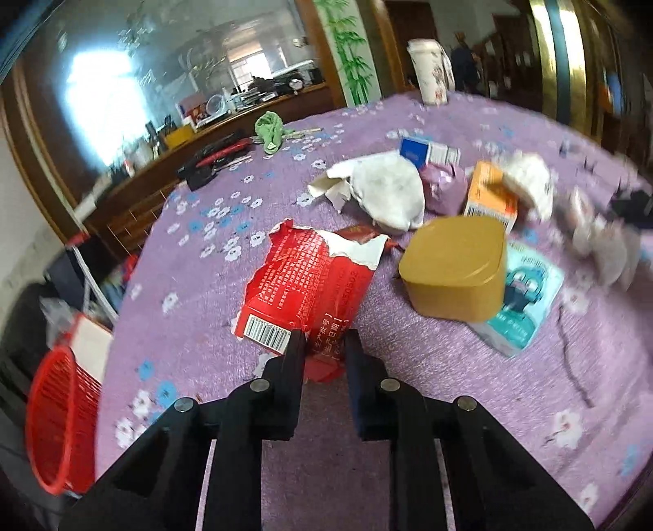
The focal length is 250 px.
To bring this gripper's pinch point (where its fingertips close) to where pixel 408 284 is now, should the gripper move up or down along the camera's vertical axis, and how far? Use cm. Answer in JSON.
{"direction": "up", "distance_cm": 2.7}

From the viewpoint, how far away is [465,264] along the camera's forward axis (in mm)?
118

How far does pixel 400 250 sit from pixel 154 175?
0.91 metres

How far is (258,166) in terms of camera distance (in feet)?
1.40

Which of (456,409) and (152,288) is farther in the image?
(152,288)

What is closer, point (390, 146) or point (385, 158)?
point (385, 158)

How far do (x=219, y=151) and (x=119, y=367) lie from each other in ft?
1.61

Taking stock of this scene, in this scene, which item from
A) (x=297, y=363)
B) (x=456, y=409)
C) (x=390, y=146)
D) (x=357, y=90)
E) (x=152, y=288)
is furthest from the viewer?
(x=357, y=90)

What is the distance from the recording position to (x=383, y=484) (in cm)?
8.9

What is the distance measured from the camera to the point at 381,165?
17.2 cm

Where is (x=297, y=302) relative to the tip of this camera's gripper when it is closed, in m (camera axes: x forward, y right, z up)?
(0.000, -0.014, 0.019)

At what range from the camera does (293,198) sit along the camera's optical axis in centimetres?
29.6

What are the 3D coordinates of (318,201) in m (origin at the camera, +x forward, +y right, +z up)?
(0.273, -0.006, 0.078)

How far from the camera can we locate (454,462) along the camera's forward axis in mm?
50

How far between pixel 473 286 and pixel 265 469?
149 mm

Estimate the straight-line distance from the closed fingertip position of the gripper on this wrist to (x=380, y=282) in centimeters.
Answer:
6.7

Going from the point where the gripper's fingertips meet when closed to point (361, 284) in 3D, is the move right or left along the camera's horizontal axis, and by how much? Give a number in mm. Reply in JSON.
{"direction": "right", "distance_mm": 19}

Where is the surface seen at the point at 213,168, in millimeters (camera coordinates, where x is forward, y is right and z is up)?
(487, -248, 230)

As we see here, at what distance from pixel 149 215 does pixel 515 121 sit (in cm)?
119.4

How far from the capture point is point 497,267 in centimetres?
10.7

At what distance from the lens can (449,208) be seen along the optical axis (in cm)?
18.8

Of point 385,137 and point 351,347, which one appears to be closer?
point 351,347

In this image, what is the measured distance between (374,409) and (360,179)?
0.16m

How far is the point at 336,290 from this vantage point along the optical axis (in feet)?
0.41

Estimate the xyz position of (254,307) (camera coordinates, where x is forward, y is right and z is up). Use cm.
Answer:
(13.7, -3.9, -2.0)

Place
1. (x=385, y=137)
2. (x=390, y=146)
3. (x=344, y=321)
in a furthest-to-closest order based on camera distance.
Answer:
1. (x=385, y=137)
2. (x=390, y=146)
3. (x=344, y=321)

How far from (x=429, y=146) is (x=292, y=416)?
9.44 inches
